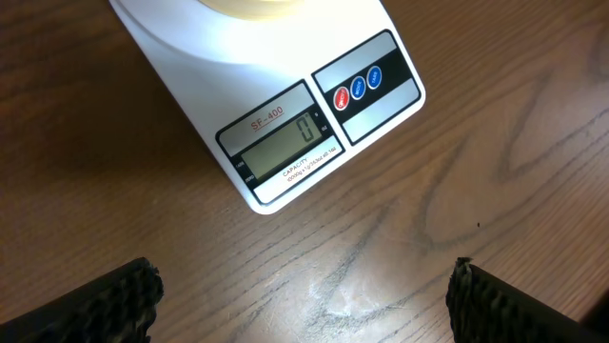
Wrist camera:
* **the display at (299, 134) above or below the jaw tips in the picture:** above
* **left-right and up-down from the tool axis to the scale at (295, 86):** 1 cm left, then 3 cm up
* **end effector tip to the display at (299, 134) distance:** 12 cm
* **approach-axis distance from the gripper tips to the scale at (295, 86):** 13 cm
